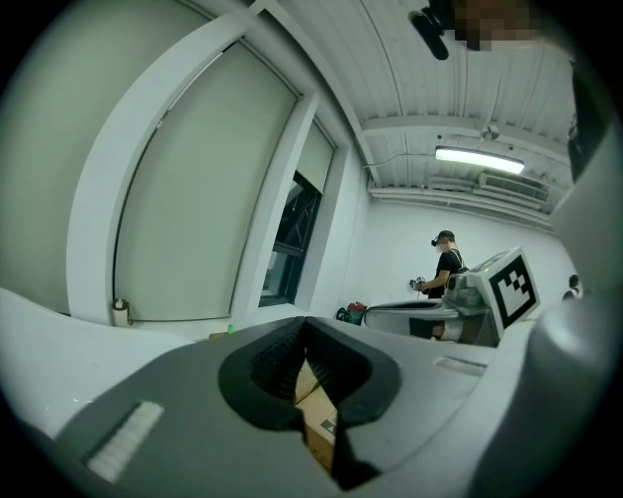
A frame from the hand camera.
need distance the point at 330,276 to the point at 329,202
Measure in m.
0.950 m
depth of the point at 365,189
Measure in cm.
253.3 cm
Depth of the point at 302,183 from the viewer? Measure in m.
1.588 m
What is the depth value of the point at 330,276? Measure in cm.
194.0 cm
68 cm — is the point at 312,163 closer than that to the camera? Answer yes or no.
no
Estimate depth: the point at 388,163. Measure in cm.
223.6 cm
